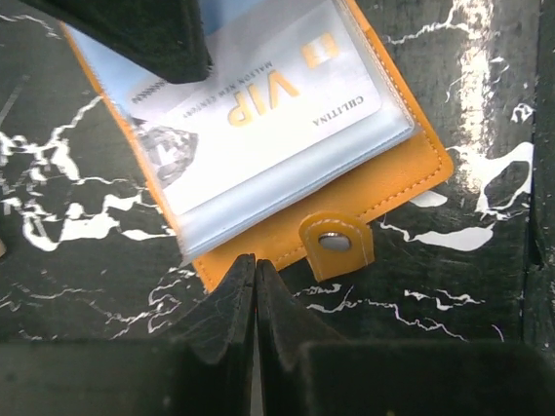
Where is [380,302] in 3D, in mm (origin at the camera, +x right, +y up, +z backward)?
(40, -37, -165)

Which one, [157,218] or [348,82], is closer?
[348,82]

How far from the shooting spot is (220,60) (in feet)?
0.490

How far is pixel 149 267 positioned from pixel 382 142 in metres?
0.112

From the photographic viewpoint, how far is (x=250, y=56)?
0.485ft

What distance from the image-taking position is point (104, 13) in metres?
0.106

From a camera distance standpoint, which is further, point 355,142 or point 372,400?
point 355,142

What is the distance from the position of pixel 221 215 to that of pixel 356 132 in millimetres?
54

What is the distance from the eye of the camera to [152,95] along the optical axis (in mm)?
155

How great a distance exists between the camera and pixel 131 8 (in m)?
0.107

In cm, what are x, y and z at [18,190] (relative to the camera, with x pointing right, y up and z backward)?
(-12.4, 0.8, -19.6)

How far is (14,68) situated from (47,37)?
0.075ft

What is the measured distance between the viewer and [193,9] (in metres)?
0.111

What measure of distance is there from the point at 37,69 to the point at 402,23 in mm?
157

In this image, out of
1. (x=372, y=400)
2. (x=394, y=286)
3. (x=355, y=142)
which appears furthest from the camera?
(x=394, y=286)

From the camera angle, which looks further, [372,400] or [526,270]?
[526,270]

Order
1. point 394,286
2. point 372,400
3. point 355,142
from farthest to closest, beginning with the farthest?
1. point 394,286
2. point 355,142
3. point 372,400

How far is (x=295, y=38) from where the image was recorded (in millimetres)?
146

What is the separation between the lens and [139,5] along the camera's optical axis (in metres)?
0.107

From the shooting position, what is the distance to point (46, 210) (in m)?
0.194

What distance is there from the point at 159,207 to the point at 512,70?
0.470 ft

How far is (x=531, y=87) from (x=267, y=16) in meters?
0.093

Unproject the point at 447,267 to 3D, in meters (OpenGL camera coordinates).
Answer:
(0.063, -0.022, -0.158)
